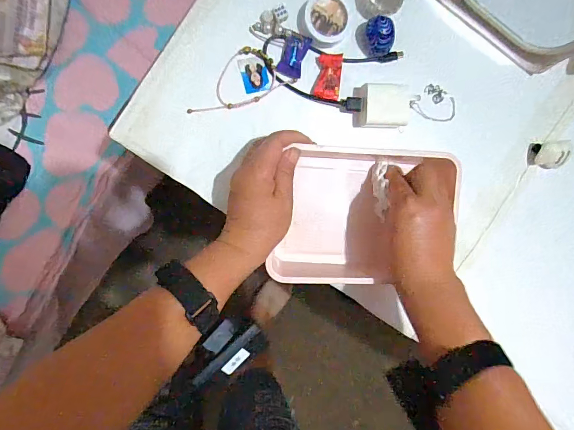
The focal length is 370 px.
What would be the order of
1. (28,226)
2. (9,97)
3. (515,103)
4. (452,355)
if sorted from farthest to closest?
(28,226), (9,97), (515,103), (452,355)

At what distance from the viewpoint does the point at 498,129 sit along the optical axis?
447 mm

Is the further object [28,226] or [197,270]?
[28,226]

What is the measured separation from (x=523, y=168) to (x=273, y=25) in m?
0.351

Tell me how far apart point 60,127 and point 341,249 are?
1.856 ft

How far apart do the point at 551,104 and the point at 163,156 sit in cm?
48.5

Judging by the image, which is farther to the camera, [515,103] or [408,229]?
[515,103]

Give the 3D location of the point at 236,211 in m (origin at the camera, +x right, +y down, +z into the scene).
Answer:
(-0.046, -0.003, 0.338)

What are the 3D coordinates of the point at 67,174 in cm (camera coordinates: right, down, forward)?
(-40.6, -7.5, 69.0)

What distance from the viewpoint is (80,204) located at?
68.9 cm

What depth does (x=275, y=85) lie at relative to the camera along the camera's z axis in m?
0.400

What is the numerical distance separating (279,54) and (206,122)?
0.108 metres

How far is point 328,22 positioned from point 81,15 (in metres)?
0.479

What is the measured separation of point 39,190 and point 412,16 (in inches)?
26.68

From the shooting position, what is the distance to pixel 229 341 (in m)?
0.304

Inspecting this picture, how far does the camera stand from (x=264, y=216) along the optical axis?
1.088 feet

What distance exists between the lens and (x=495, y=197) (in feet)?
1.489

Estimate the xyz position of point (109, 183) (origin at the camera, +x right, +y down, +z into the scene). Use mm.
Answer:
(-331, -59, 695)

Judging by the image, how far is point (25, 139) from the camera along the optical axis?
662 millimetres

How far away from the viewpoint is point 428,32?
0.410 m

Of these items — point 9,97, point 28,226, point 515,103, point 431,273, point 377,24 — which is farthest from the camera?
point 28,226

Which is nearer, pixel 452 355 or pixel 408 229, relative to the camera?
pixel 452 355

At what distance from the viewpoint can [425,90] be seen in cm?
42.6
